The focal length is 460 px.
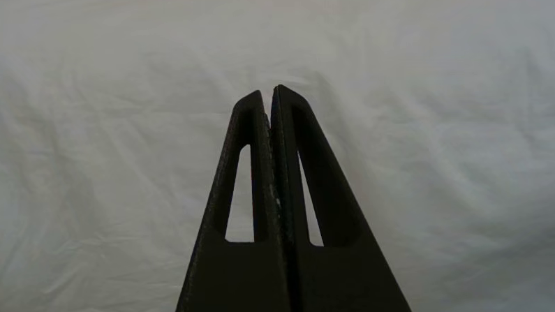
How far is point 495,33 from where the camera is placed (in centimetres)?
41.2

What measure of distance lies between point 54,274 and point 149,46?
262mm

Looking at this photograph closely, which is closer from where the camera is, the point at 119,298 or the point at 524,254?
the point at 524,254

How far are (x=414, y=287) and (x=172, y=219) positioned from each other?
227 millimetres

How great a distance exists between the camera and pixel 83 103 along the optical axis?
444 millimetres

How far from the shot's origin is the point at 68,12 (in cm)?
49.9

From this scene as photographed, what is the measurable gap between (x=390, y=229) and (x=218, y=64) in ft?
0.734

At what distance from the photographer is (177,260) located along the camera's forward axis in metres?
0.441

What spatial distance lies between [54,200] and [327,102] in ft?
0.975

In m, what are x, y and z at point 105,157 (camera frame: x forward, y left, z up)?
(0.444, 0.175, -0.001)

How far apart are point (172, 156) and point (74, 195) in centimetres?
11.5

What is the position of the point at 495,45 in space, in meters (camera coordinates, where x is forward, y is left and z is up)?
(0.408, -0.190, 0.098)

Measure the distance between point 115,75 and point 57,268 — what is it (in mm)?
212

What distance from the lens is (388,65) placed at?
1.421ft

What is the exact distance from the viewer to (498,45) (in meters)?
0.407

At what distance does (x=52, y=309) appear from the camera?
469mm

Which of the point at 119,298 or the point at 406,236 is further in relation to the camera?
the point at 119,298

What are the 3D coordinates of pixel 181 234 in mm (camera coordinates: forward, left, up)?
(437, 93, -75)

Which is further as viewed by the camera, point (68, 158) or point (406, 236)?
point (68, 158)

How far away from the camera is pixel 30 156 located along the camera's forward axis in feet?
1.481

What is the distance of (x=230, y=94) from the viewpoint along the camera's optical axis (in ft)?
1.432
